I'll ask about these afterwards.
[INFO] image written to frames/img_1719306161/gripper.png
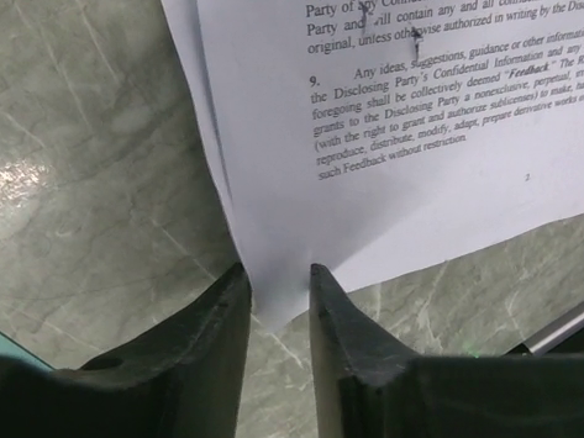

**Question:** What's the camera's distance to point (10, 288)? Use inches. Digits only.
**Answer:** 5.0

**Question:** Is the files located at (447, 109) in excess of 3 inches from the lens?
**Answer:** Yep.

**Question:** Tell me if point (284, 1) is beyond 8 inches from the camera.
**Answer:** Nope.

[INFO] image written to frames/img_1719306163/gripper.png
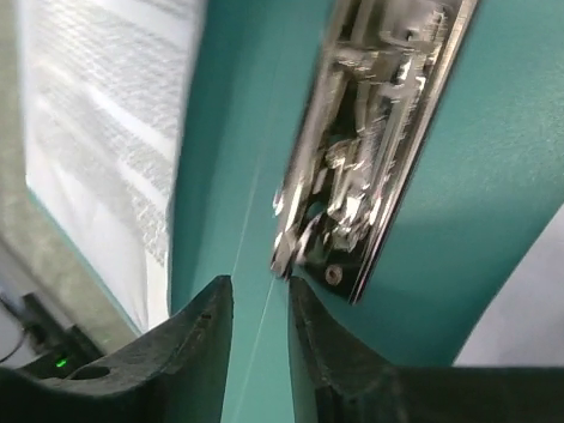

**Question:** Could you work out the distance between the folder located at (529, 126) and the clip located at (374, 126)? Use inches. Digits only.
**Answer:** 1.8

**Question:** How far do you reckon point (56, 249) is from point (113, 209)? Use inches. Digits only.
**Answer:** 4.9

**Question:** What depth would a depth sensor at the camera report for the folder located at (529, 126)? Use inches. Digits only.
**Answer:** 4.7

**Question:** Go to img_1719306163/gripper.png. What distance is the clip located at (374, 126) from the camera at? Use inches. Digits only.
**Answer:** 5.8

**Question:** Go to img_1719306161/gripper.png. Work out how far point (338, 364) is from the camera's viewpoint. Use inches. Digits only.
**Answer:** 3.0

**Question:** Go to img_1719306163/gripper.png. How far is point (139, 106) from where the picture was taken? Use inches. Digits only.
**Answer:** 9.3

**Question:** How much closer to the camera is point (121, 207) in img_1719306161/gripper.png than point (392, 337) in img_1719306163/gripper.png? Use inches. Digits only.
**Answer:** 1.5

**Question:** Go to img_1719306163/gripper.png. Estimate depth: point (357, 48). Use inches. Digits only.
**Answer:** 5.7

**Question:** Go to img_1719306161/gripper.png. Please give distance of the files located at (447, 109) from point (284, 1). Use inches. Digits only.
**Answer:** 2.4

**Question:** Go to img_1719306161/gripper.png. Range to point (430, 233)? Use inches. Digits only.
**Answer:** 6.7

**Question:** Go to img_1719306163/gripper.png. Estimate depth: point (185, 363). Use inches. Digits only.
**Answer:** 3.2

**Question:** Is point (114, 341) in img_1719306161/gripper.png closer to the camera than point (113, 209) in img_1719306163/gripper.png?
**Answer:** Yep.

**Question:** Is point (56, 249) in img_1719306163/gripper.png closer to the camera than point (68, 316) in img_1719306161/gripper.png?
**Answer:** Nope.

